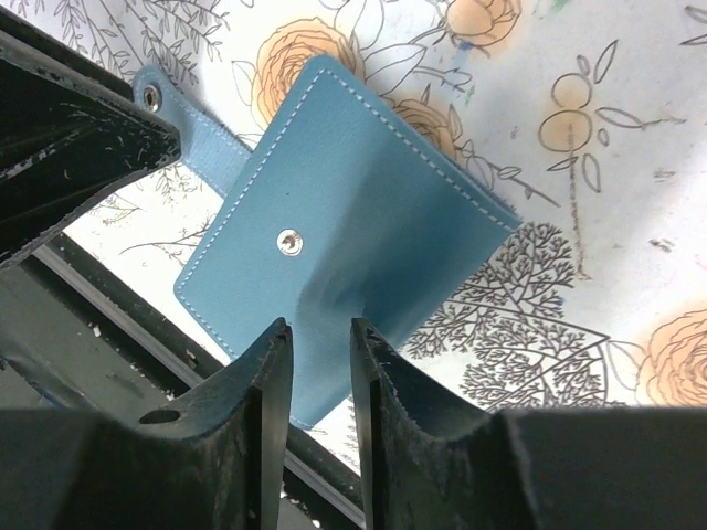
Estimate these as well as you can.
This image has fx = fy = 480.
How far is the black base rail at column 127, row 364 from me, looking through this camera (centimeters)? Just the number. 21.8
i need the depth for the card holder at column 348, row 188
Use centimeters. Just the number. 14.3
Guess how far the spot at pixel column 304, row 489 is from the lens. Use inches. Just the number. 8.0
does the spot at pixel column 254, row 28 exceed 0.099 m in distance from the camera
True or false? True
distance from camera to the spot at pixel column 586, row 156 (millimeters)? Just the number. 132
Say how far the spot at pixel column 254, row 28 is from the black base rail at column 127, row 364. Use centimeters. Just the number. 15.8
